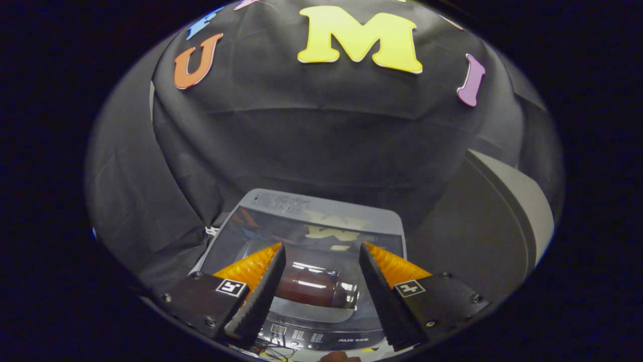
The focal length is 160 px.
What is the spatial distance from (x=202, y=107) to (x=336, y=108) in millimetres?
351

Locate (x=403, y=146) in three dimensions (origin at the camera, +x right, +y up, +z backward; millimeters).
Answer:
(167, 91, -312)

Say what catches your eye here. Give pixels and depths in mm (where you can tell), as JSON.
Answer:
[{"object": "dark reddish garment", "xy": [309, 289]}, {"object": "control panel", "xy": [311, 339]}, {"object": "black cloth wall", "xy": [311, 130], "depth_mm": 315}, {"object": "top-loading washing machine", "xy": [321, 211]}]

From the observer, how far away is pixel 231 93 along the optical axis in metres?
0.26

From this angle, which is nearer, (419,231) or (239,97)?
(239,97)

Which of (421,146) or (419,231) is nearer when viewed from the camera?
(421,146)

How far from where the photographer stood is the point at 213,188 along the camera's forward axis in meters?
0.49

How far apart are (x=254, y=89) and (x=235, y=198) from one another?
0.41 meters

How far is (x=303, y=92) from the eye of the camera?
10.07 inches

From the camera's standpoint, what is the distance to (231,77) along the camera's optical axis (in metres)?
0.23

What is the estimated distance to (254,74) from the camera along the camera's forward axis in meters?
0.22

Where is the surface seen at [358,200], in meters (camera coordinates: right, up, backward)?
(0.087, -0.052, -0.424)

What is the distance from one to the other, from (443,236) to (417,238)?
133mm

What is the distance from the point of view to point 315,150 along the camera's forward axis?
1.135ft

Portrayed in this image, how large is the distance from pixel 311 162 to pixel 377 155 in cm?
14.8

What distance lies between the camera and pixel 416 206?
41.7 cm

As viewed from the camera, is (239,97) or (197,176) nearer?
(239,97)

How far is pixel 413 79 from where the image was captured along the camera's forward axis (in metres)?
0.20
